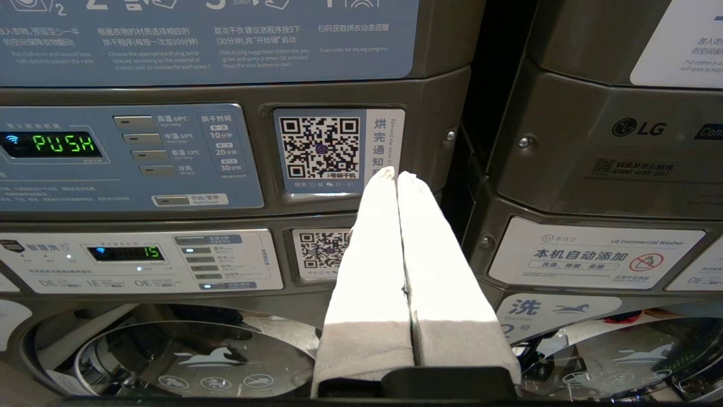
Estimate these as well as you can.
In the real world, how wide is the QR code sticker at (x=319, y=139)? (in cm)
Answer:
Approx. 6.1 cm.
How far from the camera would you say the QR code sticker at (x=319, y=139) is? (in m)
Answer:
Approx. 0.294 m.
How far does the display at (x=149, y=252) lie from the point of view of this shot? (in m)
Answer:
Approx. 0.376 m.
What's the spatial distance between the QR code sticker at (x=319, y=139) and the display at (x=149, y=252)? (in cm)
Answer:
Approx. 22.4 cm.
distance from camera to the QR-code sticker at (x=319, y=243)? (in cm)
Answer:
Approx. 38.5 cm.
